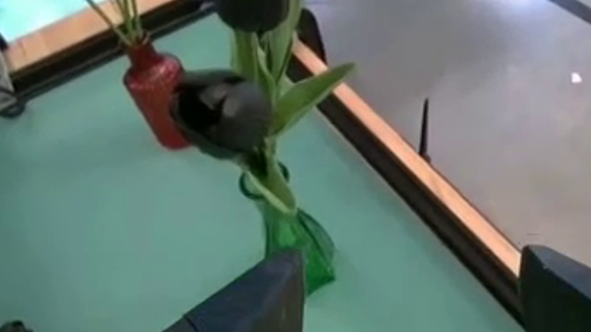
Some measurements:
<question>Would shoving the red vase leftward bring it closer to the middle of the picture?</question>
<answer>no</answer>
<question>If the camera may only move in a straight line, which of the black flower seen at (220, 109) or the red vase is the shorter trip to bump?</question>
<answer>the black flower</answer>
